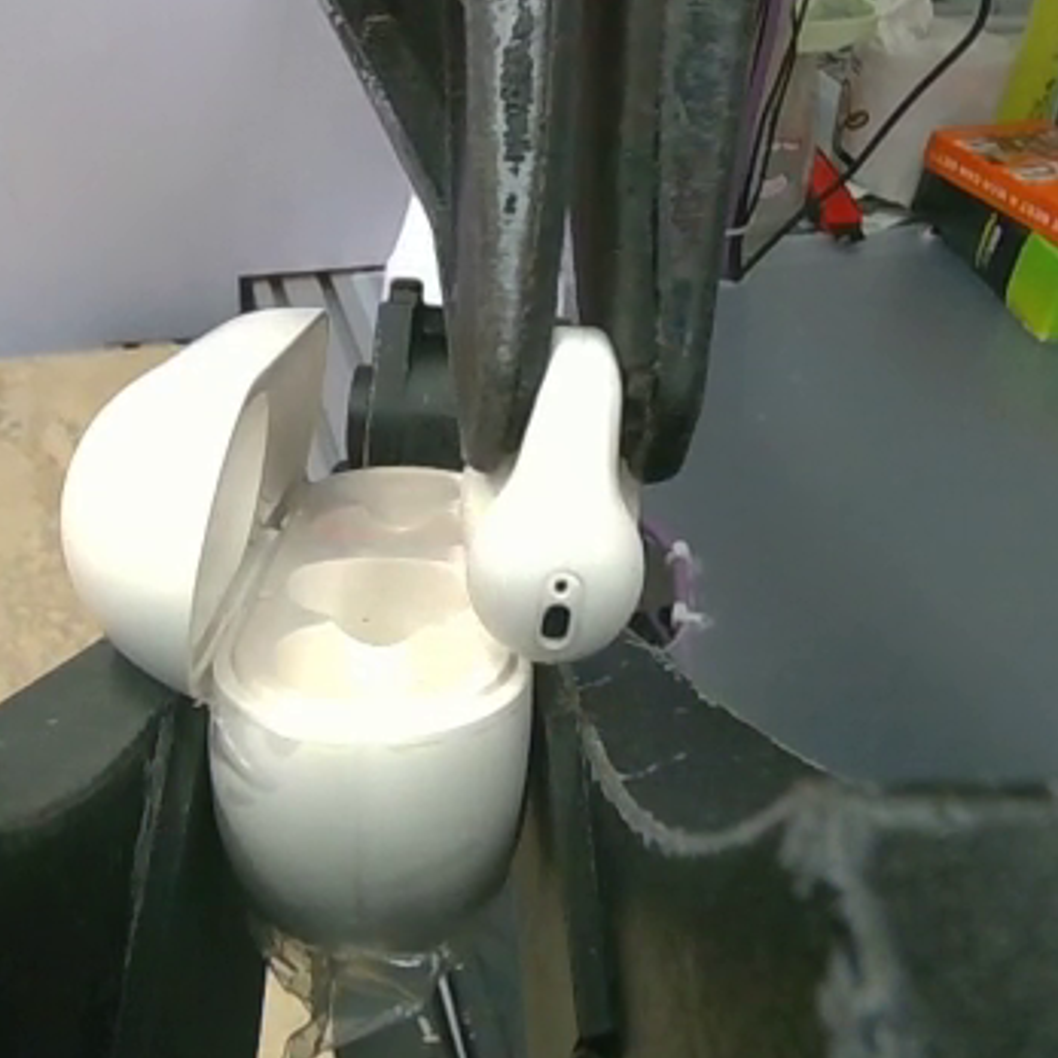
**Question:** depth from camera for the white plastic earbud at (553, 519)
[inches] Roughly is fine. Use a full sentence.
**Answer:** The range from the camera to the white plastic earbud at (553, 519) is 3 in.

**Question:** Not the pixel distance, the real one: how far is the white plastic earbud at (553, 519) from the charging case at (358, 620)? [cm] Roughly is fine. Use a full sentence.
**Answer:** The distance of the white plastic earbud at (553, 519) from the charging case at (358, 620) is about 2 cm.

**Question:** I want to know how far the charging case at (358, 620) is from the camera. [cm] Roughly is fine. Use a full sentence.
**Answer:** Along the camera's viewing axis, the charging case at (358, 620) is 9 cm out.

